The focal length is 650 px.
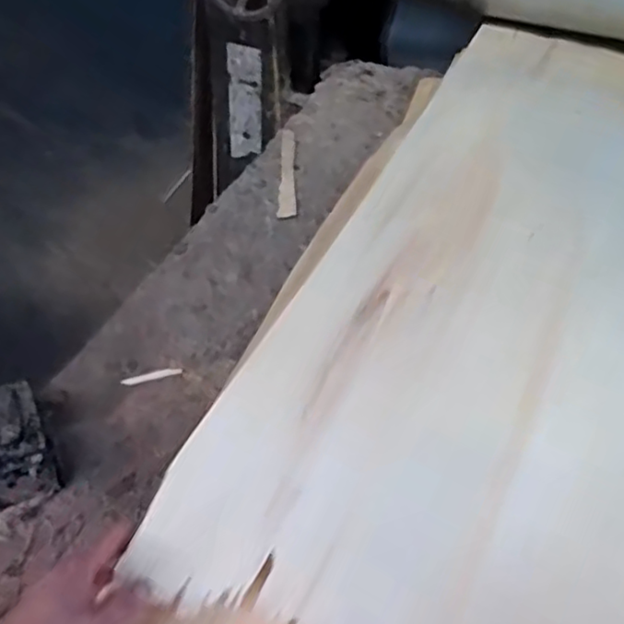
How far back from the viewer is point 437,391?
58.0cm

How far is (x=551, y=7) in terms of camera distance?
1170 mm

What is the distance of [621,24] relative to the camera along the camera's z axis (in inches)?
45.27

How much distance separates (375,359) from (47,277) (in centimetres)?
163.7

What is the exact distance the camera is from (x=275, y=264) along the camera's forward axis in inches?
35.44

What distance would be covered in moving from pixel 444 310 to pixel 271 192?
0.440 metres

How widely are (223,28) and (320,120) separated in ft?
0.892

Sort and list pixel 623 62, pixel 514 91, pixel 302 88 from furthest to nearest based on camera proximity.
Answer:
pixel 302 88
pixel 623 62
pixel 514 91

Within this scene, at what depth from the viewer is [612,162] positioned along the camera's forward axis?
0.879 m

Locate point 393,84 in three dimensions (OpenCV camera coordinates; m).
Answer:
(0.154, -0.432, 1.221)

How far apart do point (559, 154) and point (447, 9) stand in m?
0.669

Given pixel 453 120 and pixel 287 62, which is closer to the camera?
pixel 453 120

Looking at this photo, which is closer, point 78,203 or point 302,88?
point 302,88

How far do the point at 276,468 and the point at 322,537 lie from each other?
0.224ft

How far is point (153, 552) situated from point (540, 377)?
0.350 m

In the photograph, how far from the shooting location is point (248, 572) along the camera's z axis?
0.466 metres

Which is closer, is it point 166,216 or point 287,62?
point 287,62

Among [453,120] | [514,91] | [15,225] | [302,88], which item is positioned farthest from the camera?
[15,225]

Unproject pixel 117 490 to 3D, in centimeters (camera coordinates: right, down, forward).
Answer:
(-19.7, 18.1, 66.8)

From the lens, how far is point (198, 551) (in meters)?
0.475

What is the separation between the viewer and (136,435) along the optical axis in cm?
70.8

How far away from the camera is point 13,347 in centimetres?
194.6

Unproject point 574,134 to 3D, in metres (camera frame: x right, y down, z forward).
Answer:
(0.374, -0.254, 0.925)
